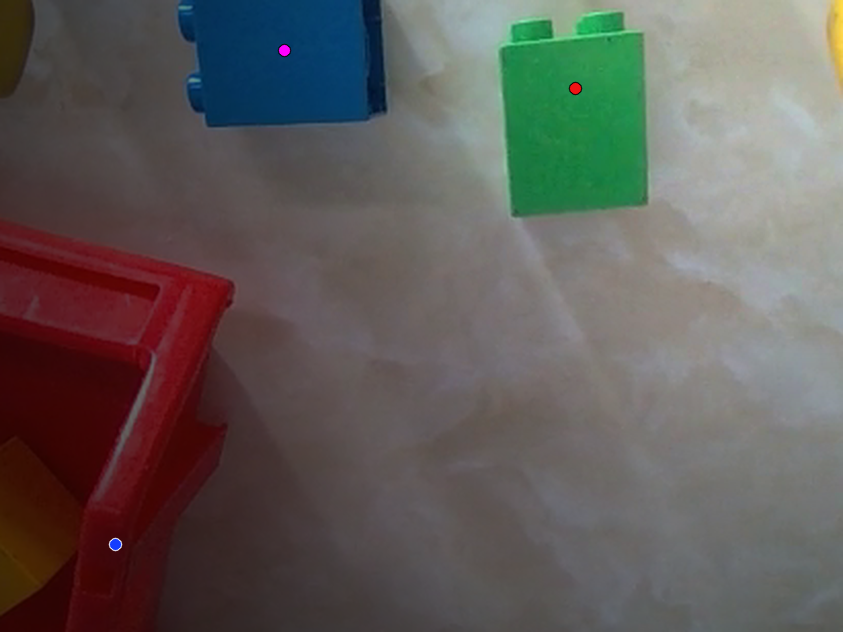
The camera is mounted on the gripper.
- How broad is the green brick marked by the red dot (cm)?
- 3.1 cm or so.
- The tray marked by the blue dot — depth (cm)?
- Close to 17.0 cm.
